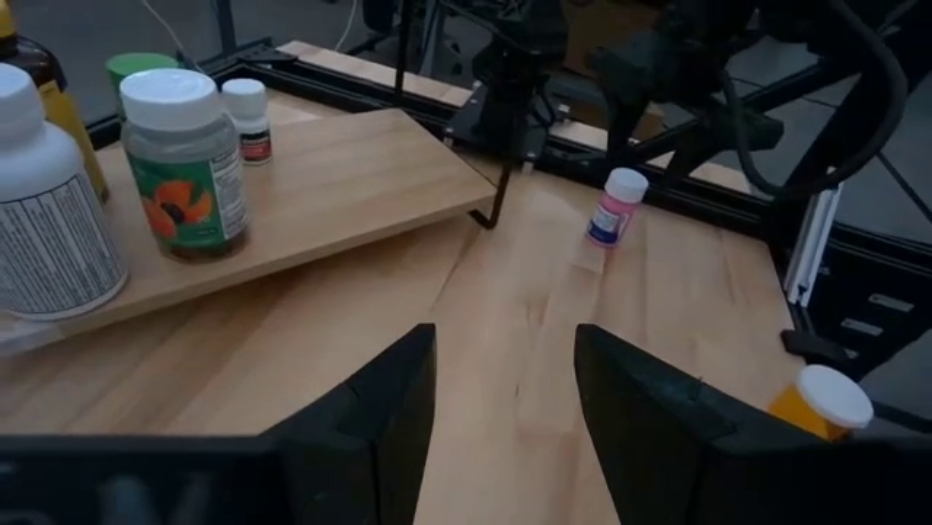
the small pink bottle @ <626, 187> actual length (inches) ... 3
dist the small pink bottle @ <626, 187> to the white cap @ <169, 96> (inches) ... 15
